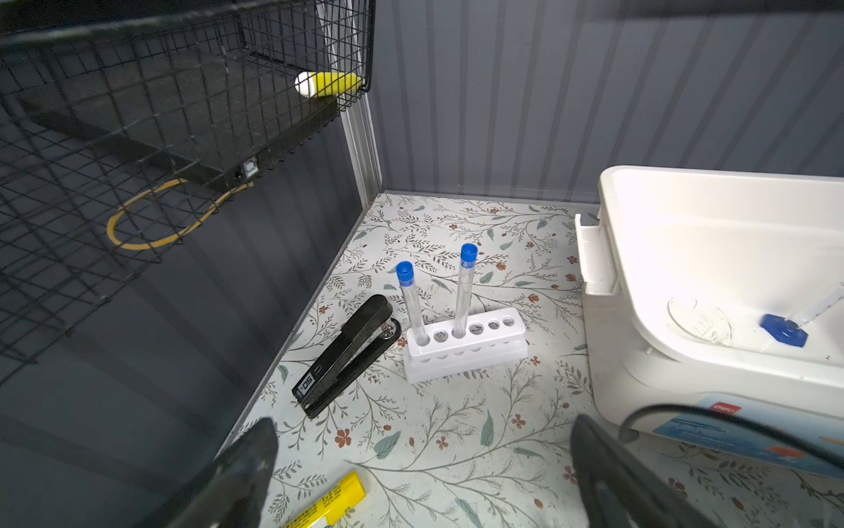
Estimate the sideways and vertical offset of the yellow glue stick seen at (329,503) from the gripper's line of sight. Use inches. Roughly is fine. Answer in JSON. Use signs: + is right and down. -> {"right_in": -3, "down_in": 9}
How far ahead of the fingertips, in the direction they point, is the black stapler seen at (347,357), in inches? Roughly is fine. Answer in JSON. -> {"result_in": 8}
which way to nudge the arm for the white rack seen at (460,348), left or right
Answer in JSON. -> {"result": "right"}
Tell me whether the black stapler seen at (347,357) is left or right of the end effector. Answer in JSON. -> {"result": "left"}
